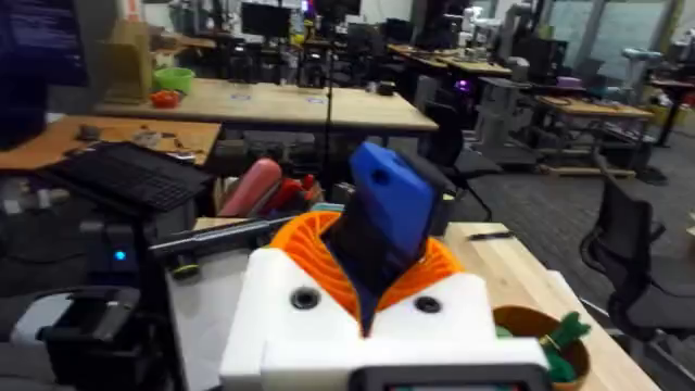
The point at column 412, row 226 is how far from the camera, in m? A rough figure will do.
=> 0.17 meters
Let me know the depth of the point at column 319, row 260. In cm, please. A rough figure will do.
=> 16 centimeters
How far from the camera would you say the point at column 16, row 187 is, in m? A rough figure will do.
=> 2.42 meters
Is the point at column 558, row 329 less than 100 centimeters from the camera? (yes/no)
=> yes
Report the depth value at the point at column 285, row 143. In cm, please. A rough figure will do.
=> 336 centimeters
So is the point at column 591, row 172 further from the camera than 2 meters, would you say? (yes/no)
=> yes
